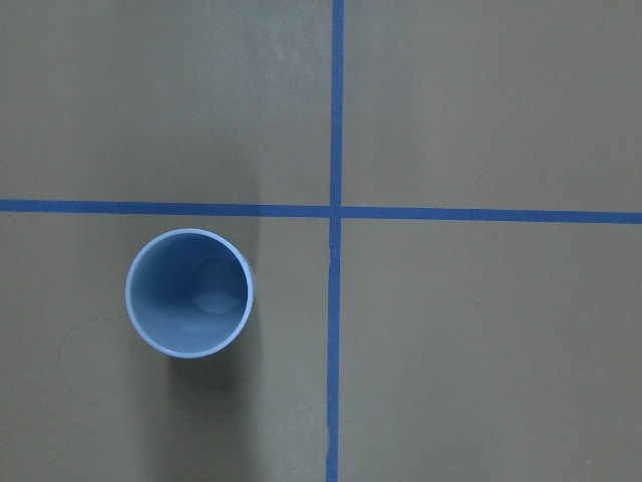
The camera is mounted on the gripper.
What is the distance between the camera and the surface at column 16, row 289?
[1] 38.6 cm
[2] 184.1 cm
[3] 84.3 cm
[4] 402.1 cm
[1] 38.6 cm
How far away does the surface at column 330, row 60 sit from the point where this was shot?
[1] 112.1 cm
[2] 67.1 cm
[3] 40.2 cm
[3] 40.2 cm
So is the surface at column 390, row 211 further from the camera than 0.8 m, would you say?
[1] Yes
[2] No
[2] No
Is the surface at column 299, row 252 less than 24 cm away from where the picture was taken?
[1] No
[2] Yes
[1] No
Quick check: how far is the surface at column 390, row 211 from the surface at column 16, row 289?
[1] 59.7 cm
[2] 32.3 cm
[2] 32.3 cm
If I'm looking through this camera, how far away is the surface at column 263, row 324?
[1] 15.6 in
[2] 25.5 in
[1] 15.6 in
